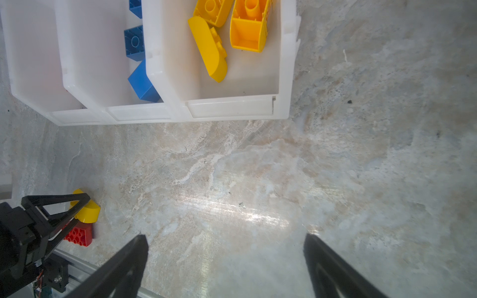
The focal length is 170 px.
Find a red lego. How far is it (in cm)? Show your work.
Pixel: (80, 235)
Edge pixels: (77, 243), (80, 222)
Apparent size = √((80 − 77)² + (243 − 222)²) = 21 px
True size ≈ 3.8 cm
Depth = focal length × true size ÷ apparent size = 170 × 3.8 ÷ 21 = 30.8 cm
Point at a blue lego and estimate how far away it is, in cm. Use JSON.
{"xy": [133, 34], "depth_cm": 22.3}
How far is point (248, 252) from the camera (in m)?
0.229
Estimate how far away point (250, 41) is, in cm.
17.6
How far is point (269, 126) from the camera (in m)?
0.204
